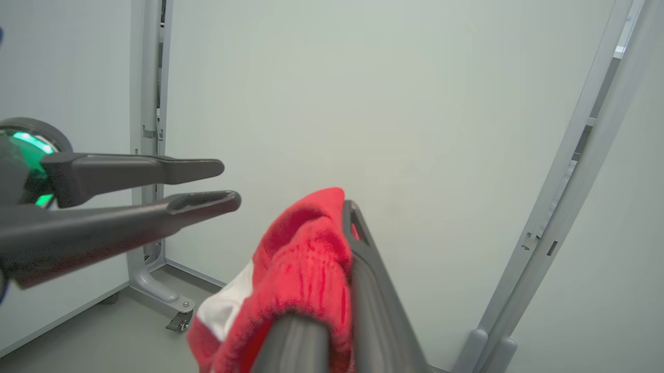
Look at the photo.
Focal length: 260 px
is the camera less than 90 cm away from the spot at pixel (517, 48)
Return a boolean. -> True
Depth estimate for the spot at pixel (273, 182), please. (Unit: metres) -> Looks like 0.681 m.
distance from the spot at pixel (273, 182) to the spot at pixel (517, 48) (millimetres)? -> It's about 608 mm.
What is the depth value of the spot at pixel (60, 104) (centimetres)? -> Around 46.3 cm.
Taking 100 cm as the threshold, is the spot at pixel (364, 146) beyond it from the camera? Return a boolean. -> False
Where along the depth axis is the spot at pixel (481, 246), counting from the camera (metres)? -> Depth: 0.574 m.
